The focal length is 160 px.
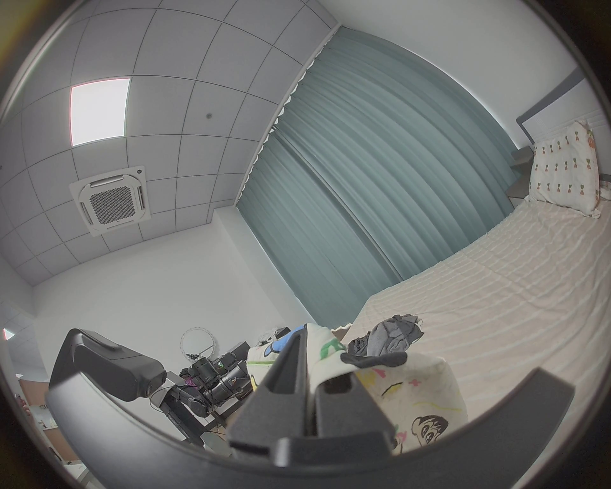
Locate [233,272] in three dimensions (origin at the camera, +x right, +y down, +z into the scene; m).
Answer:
(-1.250, 0.483, 2.729)

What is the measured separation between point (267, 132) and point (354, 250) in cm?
202.6

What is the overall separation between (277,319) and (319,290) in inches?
32.07

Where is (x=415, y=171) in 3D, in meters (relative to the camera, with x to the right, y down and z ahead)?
(0.991, -0.650, 1.232)

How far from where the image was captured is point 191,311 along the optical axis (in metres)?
2.019

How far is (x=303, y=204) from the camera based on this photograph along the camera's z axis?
209.7 cm

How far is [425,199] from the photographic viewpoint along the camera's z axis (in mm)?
1252

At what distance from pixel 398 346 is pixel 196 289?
2671 millimetres

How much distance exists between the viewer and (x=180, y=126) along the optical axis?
1233 millimetres

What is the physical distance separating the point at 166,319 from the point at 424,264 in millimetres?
3252

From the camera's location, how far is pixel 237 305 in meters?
2.455

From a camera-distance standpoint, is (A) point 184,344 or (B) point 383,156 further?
(A) point 184,344

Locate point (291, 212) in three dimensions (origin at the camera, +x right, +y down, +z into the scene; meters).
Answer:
(-0.191, -0.446, 2.257)

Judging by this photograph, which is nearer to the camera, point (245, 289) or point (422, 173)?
point (422, 173)

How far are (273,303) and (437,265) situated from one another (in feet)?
7.229

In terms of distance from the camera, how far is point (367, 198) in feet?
5.210

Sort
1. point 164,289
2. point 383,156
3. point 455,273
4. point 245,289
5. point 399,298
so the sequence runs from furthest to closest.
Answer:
point 245,289, point 164,289, point 383,156, point 399,298, point 455,273

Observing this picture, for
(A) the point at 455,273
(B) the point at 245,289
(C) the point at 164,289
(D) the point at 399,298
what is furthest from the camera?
(B) the point at 245,289

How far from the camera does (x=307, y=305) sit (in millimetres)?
2655

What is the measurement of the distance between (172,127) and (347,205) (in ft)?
6.803

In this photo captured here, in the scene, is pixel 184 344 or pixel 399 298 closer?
pixel 399 298

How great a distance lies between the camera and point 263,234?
2.794 m

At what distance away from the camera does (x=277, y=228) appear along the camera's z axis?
2.533m
